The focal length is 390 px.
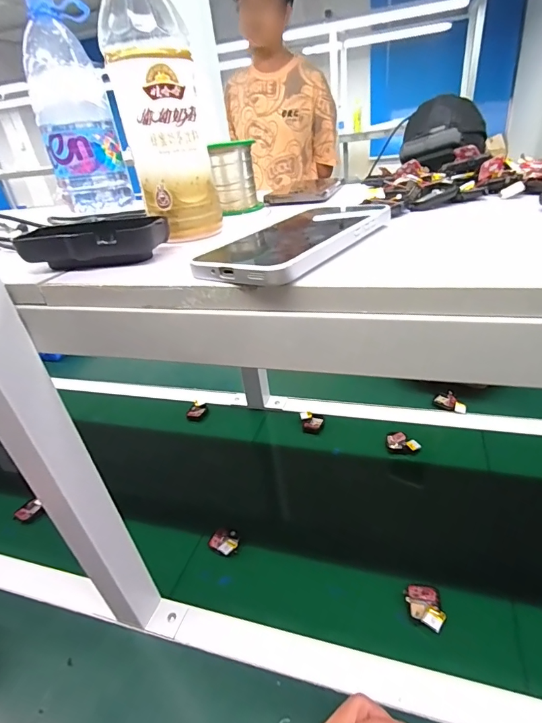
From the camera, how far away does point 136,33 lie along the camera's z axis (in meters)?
0.290

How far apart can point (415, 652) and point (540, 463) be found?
1.190 ft

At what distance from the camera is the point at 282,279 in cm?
22.4

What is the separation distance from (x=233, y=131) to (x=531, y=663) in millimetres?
1696

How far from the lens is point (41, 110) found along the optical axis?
1.827 ft

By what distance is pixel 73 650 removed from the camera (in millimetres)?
457

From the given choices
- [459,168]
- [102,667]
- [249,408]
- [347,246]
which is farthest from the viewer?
[249,408]

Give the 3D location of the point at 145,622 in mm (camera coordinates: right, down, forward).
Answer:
(-150, 314, 472)

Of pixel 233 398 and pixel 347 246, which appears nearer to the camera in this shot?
pixel 347 246

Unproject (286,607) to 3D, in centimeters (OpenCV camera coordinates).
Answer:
(2.0, 30.7, 48.0)

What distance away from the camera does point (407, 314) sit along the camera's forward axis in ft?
0.706

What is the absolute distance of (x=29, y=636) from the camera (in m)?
0.489

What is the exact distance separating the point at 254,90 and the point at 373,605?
1.589m

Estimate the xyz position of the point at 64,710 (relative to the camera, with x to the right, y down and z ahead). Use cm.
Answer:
(-21.7, 36.8, 41.3)

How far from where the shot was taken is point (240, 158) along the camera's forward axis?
43.6 cm

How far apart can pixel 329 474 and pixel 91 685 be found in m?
0.562

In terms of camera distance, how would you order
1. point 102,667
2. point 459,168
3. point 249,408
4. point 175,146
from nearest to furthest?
1. point 175,146
2. point 459,168
3. point 102,667
4. point 249,408

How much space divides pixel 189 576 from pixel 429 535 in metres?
0.485

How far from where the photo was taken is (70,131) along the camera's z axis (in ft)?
1.759

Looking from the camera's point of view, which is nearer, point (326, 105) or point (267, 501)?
point (267, 501)

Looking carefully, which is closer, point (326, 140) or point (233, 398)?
point (233, 398)

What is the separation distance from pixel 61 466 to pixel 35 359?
10.2 cm

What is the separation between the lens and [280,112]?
1.395 meters
